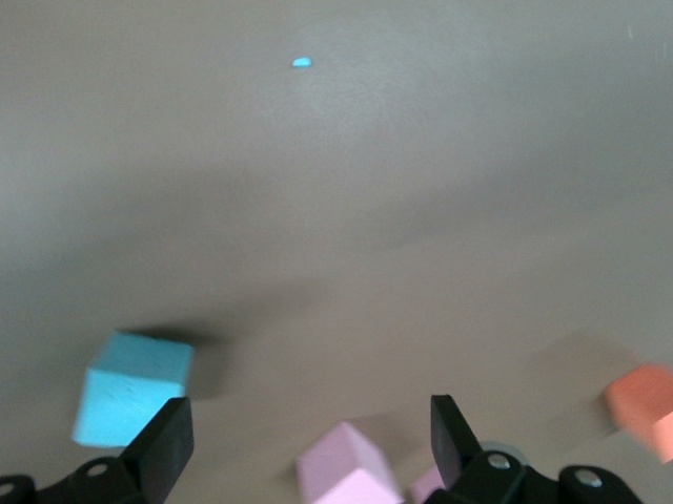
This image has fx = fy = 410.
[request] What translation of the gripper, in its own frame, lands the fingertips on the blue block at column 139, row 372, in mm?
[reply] left: 131, down: 39 and forward: 122
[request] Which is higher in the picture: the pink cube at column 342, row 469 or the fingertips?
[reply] The fingertips.
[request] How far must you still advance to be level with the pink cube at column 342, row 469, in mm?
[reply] 168
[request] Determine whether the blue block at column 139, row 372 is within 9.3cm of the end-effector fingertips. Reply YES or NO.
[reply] NO.
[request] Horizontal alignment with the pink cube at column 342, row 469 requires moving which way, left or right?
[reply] right
